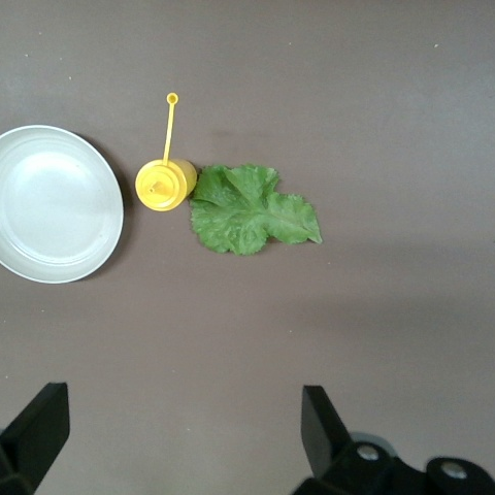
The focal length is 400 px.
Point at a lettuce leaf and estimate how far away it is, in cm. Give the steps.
Pixel: (238, 210)
Endpoints: (192, 211), (312, 207)
Size in the image = sqrt((312 - 192)**2 + (211 - 207)**2) = 120 px
Physical size ~ 14.9 cm
Depth = focal length * physical size / size in the image = 400 * 14.9 / 120 = 49.7 cm
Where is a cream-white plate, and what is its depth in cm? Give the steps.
Pixel: (45, 201)
Endpoints: (45, 126), (45, 282)
Size in the image = 282 - 126 = 156 px
Physical size ~ 19.7 cm
Depth = focal length * physical size / size in the image = 400 * 19.7 / 156 = 50.5 cm
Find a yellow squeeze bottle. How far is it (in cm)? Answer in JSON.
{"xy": [165, 180], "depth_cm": 35.5}
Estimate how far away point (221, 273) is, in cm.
52.8
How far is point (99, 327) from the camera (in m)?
0.556
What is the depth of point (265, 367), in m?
0.554
